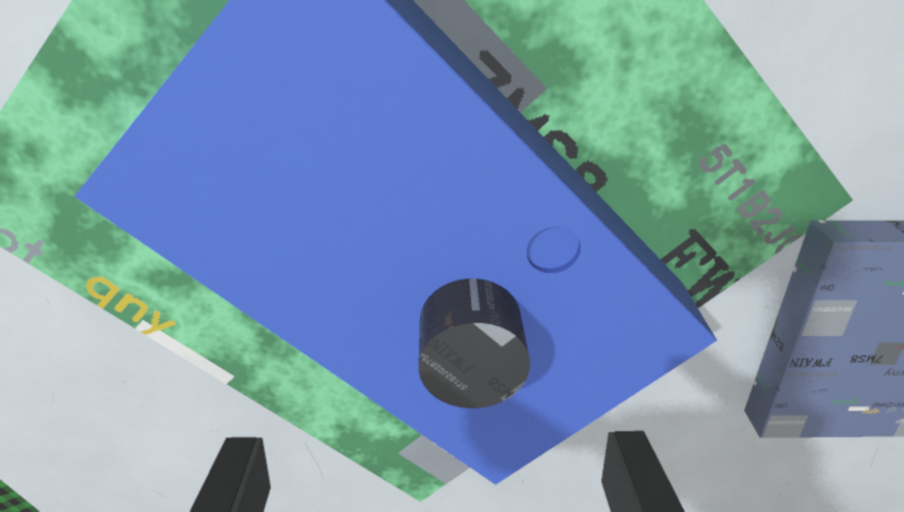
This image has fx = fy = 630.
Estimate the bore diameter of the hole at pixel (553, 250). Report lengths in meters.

0.020

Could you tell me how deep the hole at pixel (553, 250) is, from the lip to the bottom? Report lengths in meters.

0.004

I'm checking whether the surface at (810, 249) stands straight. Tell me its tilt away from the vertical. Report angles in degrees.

0

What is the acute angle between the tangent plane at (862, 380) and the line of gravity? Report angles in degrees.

90

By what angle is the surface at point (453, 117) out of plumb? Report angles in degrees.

90

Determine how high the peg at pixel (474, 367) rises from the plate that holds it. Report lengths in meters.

0.028

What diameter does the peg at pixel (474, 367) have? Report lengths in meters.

0.040

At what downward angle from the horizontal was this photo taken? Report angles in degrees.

59

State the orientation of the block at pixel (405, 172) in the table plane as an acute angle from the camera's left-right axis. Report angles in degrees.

46

